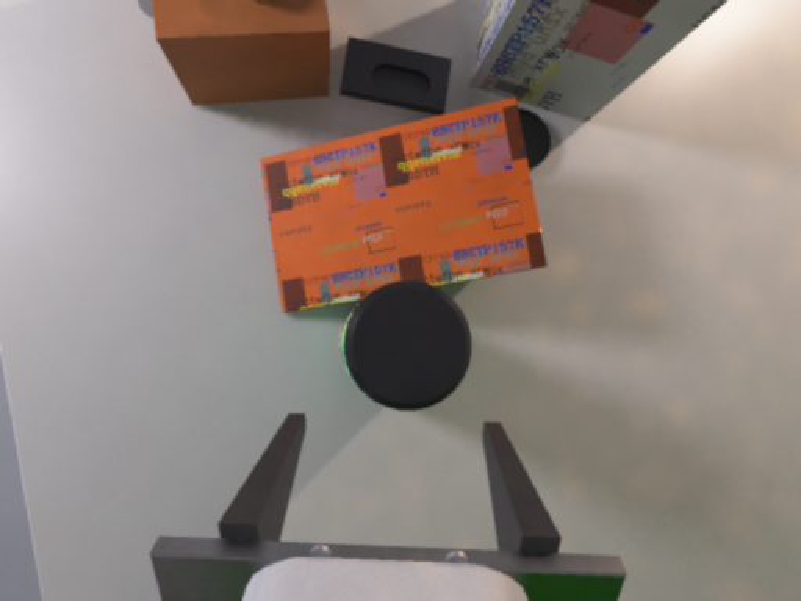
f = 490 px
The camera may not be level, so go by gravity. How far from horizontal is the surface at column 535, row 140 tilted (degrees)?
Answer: 1°
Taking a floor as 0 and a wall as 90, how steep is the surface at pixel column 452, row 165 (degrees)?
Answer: 20°
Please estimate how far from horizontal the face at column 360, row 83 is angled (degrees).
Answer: 1°
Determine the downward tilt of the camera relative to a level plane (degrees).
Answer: 80°
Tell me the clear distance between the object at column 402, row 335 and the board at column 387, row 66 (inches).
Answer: 6.0 in
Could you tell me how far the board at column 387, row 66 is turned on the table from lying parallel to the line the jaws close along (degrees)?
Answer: 5°
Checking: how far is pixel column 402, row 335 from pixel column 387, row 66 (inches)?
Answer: 9.5 in
